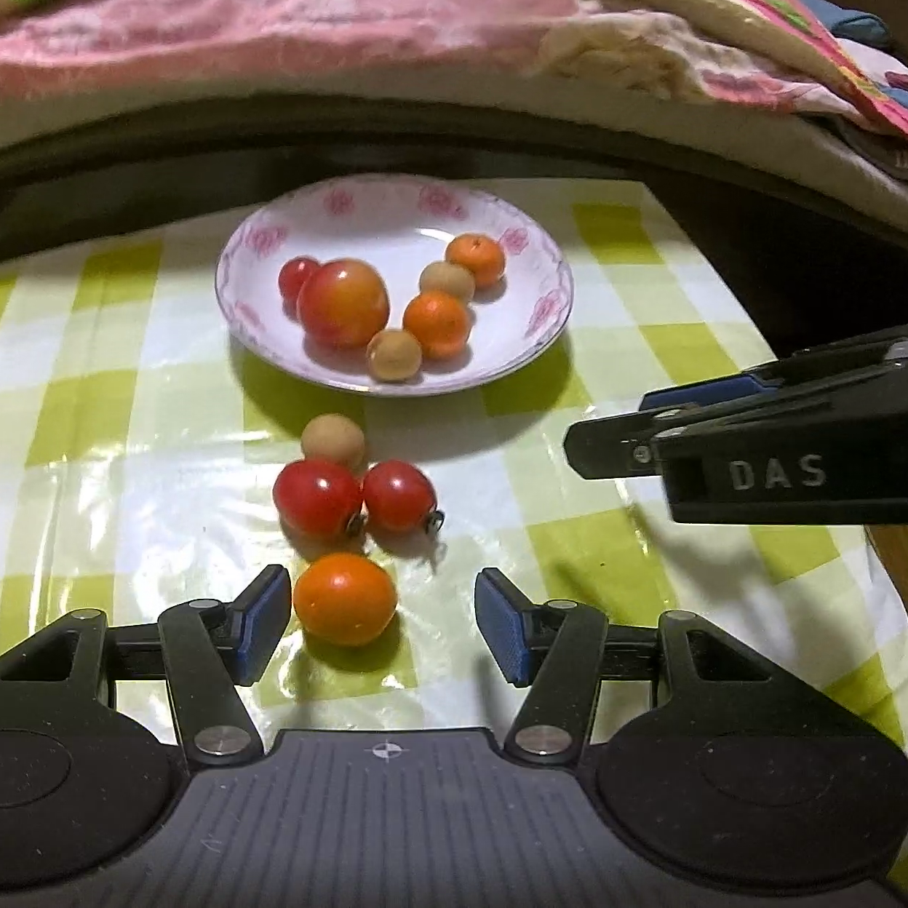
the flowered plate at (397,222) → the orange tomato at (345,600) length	9.4 in
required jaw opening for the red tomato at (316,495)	1.3 in
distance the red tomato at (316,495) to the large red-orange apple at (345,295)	3.7 in
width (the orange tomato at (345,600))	1.3 in
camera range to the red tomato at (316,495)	7.7 in
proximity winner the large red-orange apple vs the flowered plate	the large red-orange apple
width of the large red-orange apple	1.6 in
